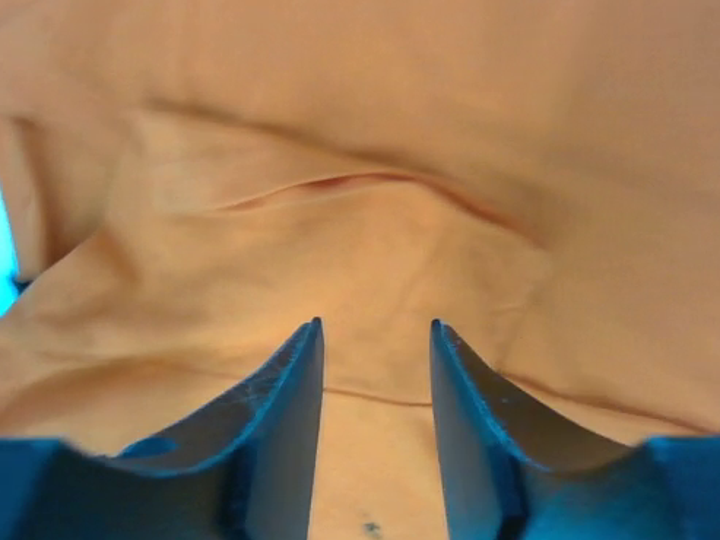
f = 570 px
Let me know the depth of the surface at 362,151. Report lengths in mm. 210 millimeters or so.
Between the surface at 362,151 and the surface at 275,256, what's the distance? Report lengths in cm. I get 5.6 centimeters.
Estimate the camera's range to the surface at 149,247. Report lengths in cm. Roughly 24.6 centimeters from the viewpoint.
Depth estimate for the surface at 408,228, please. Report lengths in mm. Depth: 214 millimeters.
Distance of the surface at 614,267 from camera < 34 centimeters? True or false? true
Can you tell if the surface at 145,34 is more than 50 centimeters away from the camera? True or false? false
